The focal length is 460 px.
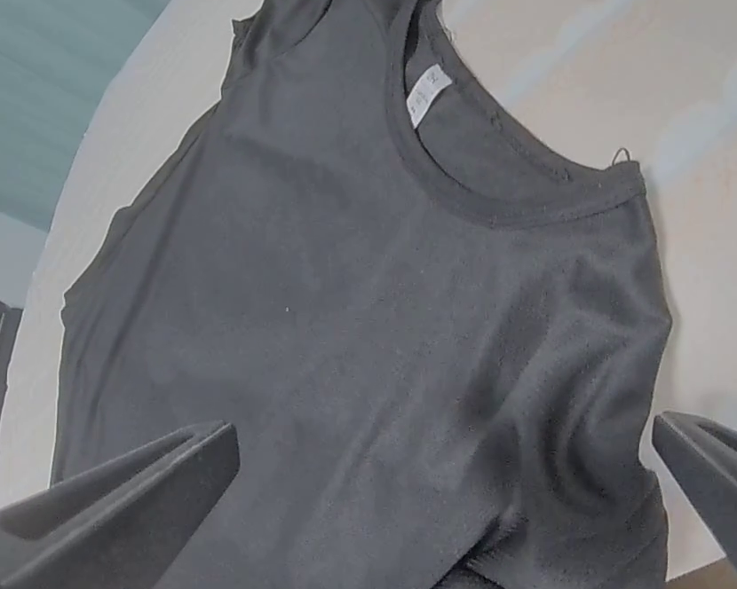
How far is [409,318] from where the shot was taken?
0.596ft

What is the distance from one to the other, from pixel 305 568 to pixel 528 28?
257 mm

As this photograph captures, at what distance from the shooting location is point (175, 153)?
46.2 cm

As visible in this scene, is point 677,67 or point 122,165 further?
point 122,165

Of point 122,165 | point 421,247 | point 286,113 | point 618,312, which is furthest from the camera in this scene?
point 122,165

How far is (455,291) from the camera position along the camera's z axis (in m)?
0.169

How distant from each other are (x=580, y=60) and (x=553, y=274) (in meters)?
0.092

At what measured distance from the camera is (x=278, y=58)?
0.341 metres

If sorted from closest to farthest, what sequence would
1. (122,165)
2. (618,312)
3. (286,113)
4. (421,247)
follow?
(618,312)
(421,247)
(286,113)
(122,165)

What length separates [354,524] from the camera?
0.563 ft

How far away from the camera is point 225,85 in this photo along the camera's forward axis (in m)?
0.399

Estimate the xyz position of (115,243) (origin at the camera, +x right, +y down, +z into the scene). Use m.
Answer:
(-0.296, -0.049, 0.511)

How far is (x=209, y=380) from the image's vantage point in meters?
0.272

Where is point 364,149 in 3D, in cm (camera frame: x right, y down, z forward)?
(-0.3, -7.5, 23.2)

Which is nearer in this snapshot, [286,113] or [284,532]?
[284,532]

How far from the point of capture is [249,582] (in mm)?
209

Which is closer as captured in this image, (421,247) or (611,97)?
(611,97)

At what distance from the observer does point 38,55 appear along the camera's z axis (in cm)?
150.8

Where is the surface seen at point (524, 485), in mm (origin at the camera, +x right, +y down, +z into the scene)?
(44, 57, 128)

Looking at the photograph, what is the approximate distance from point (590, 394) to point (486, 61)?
158 millimetres

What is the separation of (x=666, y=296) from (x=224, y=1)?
75.7 cm

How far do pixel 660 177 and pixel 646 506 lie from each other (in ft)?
0.321

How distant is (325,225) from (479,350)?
115 mm
